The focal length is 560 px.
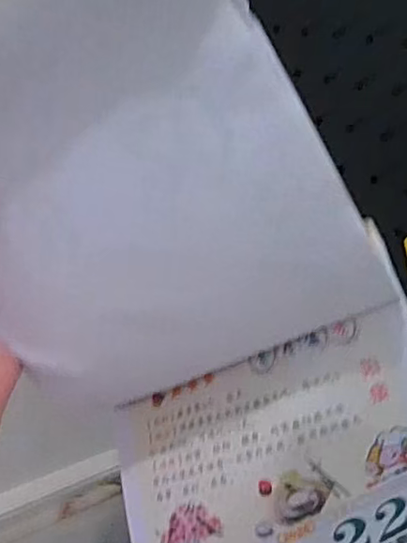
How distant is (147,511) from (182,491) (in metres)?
0.024

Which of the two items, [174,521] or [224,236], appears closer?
[224,236]

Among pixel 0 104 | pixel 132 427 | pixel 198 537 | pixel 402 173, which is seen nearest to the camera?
pixel 0 104

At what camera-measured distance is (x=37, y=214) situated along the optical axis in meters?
0.241

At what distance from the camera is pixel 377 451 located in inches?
10.81

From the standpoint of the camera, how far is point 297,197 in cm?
22.7

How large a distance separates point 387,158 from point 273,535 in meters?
0.227

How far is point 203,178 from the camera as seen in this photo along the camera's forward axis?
0.758 feet

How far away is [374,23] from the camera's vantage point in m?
0.346

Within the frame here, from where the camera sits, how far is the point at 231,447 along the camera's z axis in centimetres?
27.7

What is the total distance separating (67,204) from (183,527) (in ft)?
0.552

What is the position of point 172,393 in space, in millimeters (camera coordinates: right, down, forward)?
(-18, 68, 305)

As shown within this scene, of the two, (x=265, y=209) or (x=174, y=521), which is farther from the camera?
(x=174, y=521)

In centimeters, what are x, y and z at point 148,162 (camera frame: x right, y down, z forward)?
(-2.3, -4.4, 23.3)

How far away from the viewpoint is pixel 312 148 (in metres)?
0.223

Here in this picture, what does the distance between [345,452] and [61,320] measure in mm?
149

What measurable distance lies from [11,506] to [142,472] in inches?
16.53

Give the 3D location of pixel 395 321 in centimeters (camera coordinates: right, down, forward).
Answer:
(8.7, 2.3, 26.3)

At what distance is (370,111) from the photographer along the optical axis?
357 mm

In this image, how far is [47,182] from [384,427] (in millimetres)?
192

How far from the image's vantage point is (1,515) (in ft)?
2.035

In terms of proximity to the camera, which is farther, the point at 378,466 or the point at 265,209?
the point at 378,466

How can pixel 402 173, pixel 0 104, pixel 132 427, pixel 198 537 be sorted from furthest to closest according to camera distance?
pixel 402 173, pixel 132 427, pixel 198 537, pixel 0 104
